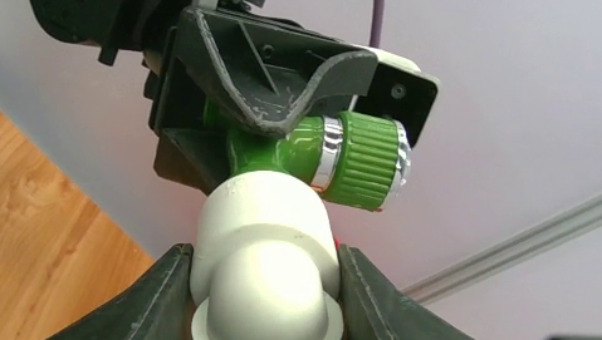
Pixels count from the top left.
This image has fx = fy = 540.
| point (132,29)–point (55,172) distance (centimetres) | 48.5 |
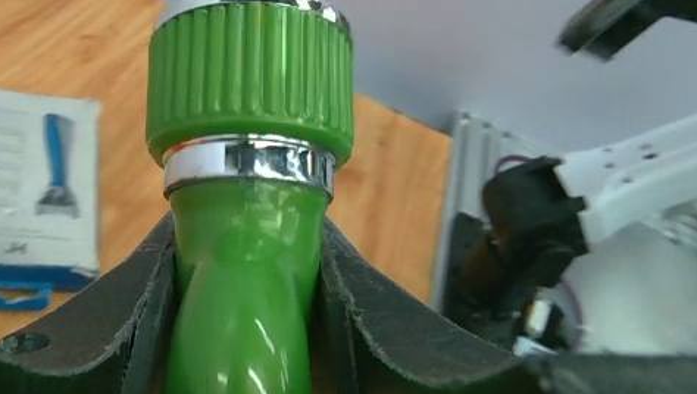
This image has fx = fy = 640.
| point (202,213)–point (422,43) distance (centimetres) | 75.1 |
